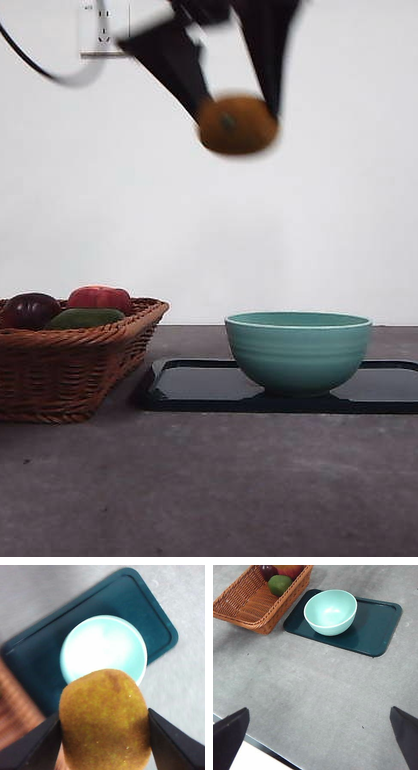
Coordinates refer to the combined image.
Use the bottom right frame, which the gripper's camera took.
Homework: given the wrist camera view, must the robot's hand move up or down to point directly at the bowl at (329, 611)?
up

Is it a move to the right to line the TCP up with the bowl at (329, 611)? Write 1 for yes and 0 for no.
1

